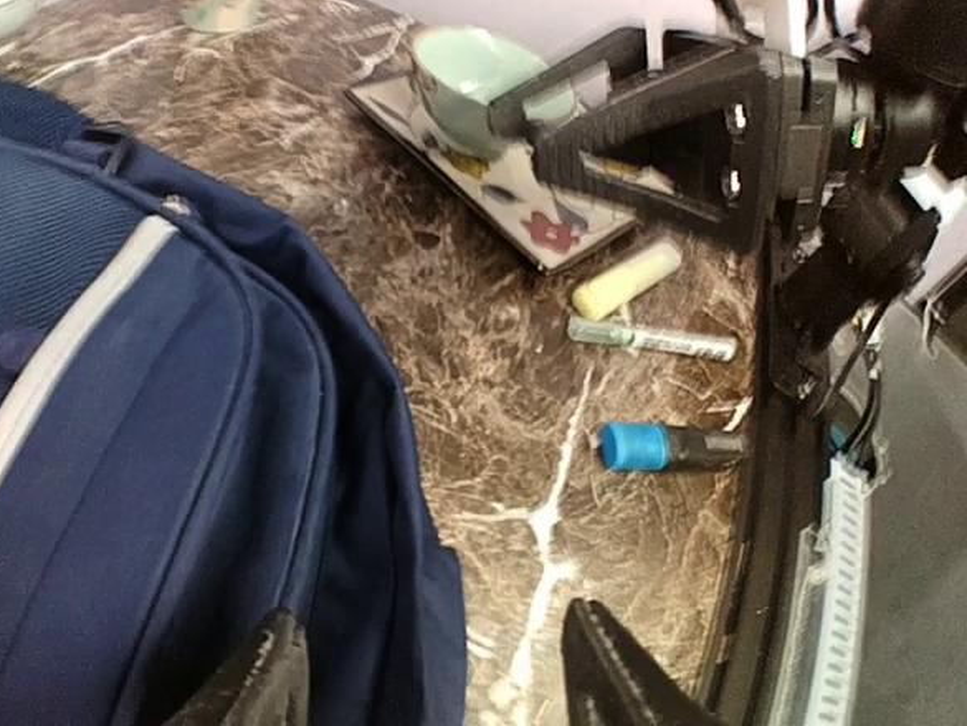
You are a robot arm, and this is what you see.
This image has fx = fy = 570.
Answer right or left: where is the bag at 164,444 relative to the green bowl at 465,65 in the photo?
left
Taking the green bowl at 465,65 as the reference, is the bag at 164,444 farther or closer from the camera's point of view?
closer
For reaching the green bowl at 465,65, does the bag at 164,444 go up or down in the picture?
up
